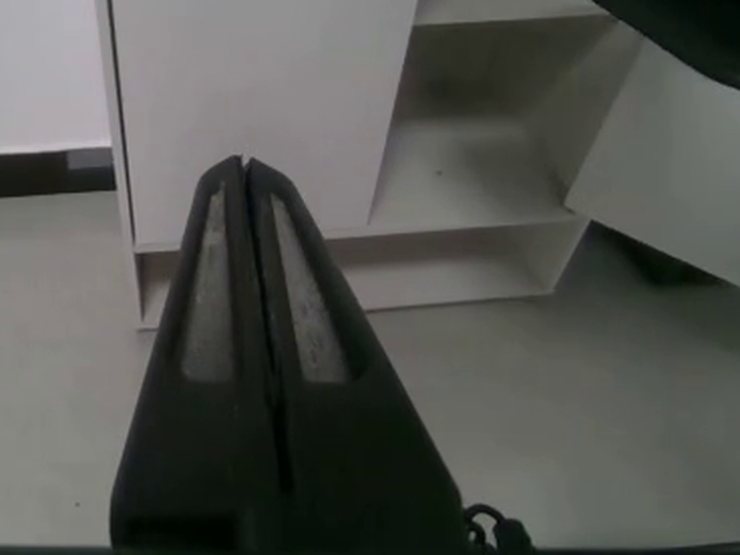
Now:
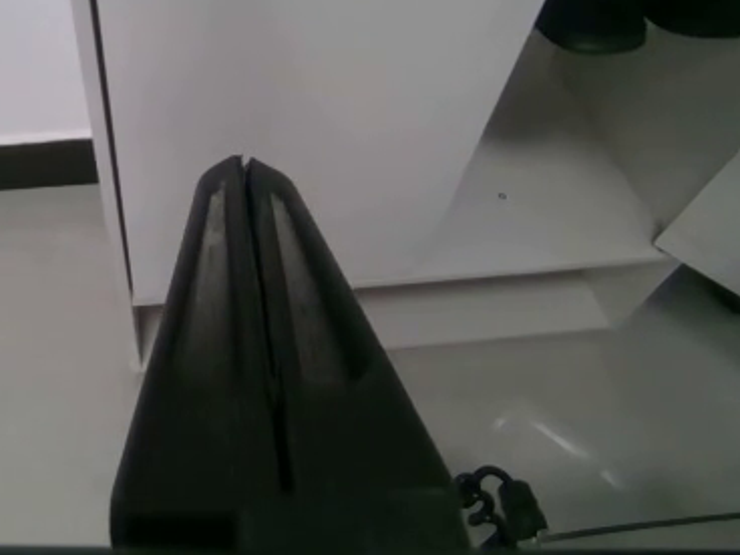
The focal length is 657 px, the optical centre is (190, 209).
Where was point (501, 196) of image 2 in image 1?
[434, 171]
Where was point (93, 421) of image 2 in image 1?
[105, 367]
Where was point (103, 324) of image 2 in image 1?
[112, 295]
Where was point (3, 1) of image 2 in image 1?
[35, 28]
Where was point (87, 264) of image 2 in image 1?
[98, 249]
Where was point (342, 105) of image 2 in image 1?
[291, 67]
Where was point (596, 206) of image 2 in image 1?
[510, 177]
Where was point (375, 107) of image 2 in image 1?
[314, 69]
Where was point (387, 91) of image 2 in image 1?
[322, 56]
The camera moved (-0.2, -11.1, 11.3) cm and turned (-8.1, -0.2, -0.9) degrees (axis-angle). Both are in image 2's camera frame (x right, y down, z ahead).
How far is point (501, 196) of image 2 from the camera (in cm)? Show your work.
Match in image 1: (434, 171)
Lens distortion: small
Corrected for the turn = (434, 171) rotated by (8.1, 0.2, 0.9) degrees = (442, 80)
Parallax in y = 80 - 196 = -116 px
Pixels from centre = 80 - 209 = -129 px
Depth = (focal length * move down - pixels from centre * move ahead) / parallax = (657 * (-11.1) - (-129) * 11.3) / (-116) = (-7292.7 - (-1457.7)) / (-116) = -5835 / (-116) = 50.3 cm
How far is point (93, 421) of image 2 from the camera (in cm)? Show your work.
Match in image 1: (105, 367)
Lens distortion: small
Corrected for the turn = (105, 367) rotated by (8.1, 0.2, 0.9) degrees = (108, 270)
Parallax in y = 270 - 421 = -151 px
Pixels from centre = 270 - 209 = 61 px
Depth = (focal length * move down - pixels from centre * move ahead) / parallax = (657 * (-11.1) - 61 * 11.3) / (-151) = (-7292.7 - 689.3) / (-151) = -7982 / (-151) = 52.9 cm
